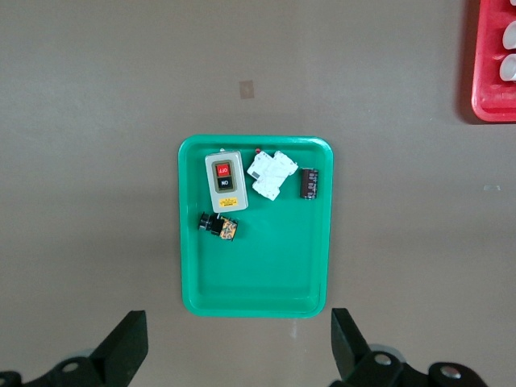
Do you know how wide the green tray near (269, 273) is?
=> Best guess: 26.4 centimeters.
If you measured straight from the green tray near (269, 273) to the red tray near (493, 98) with a ruler, what would you get?
=> Estimated: 49.8 centimeters.
